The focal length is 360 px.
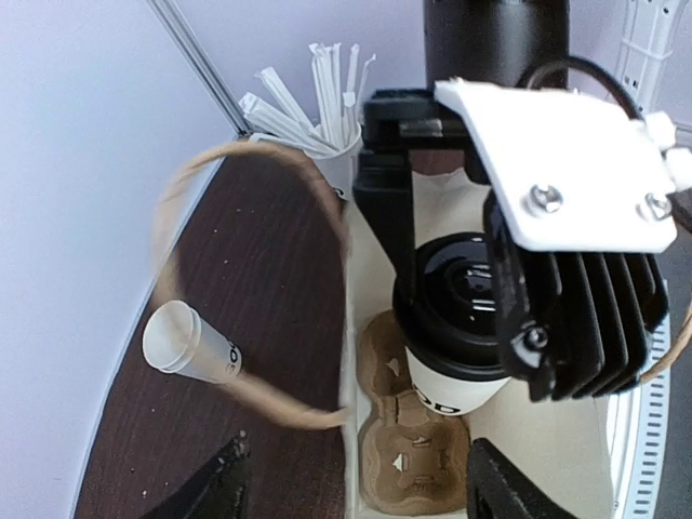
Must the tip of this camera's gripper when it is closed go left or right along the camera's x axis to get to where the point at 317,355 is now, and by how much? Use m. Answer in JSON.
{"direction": "left", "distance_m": 0.051}

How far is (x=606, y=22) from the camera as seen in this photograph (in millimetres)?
370

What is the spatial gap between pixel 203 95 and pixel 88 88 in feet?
0.95

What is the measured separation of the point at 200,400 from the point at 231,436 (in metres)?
0.08

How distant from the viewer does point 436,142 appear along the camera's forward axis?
0.394 ft

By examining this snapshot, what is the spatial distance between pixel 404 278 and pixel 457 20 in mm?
106

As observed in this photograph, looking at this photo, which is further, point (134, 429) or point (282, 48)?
point (282, 48)

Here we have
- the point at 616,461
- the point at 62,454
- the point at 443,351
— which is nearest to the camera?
the point at 443,351

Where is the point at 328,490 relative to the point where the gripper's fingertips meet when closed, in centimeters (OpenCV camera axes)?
(-3.3, 20.4, 27.9)

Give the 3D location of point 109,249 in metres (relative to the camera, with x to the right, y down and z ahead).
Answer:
(-0.451, -0.039, 0.563)

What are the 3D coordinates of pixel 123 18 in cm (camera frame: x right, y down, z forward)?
(-44.4, -48.2, 48.3)

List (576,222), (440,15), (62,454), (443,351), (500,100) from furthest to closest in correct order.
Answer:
(62,454) > (443,351) > (440,15) > (500,100) > (576,222)

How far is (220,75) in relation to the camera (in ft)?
2.32

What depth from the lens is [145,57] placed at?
21.83 inches

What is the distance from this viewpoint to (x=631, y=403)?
0.31 metres

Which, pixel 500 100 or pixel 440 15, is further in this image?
pixel 440 15

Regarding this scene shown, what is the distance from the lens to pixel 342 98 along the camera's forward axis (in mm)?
494

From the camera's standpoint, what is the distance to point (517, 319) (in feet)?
0.20

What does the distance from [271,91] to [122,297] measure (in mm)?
467

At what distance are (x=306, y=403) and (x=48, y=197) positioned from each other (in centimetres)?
52.5

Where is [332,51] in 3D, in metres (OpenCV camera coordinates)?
(-0.033, -0.311, 0.452)

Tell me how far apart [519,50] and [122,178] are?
2.258ft

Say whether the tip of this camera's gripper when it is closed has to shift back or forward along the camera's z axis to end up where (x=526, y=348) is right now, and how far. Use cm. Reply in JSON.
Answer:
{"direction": "back", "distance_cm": 3.4}

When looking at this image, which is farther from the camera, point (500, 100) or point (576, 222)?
point (500, 100)

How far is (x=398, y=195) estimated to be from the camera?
124 millimetres

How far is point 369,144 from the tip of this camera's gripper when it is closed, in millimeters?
104

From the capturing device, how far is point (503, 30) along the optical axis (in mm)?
91
